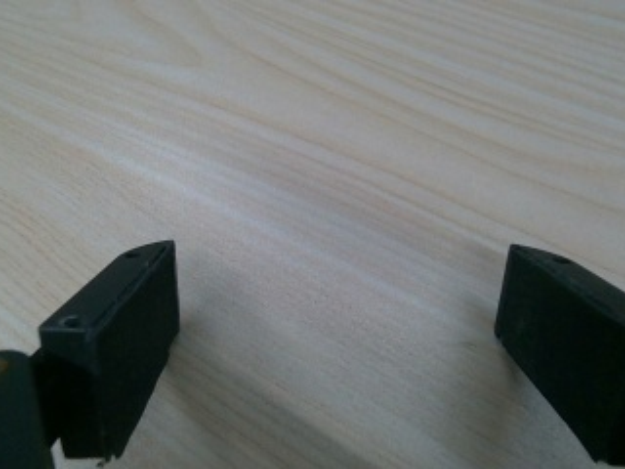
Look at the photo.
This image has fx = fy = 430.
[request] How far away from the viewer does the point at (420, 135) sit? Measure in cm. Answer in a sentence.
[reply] Its depth is about 13.5 centimetres.
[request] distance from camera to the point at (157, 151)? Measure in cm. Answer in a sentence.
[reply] I'd estimate 12.9 centimetres.
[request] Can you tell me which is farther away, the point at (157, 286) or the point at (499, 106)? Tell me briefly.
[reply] Looks like the point at (499, 106).
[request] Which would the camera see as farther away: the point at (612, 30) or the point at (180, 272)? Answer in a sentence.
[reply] The point at (612, 30) is more distant.
